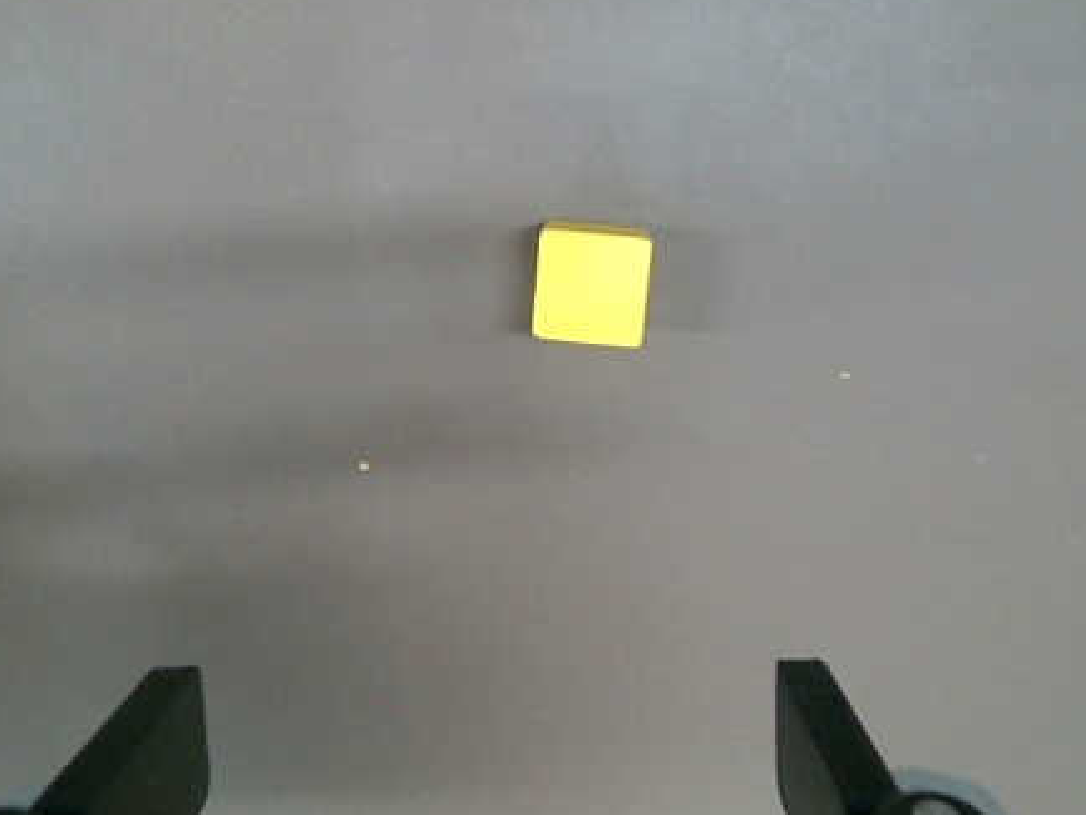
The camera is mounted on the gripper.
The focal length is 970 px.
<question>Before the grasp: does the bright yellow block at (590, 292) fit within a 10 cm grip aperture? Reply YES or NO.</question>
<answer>YES.</answer>
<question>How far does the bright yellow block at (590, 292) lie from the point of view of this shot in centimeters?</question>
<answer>43.3 cm.</answer>
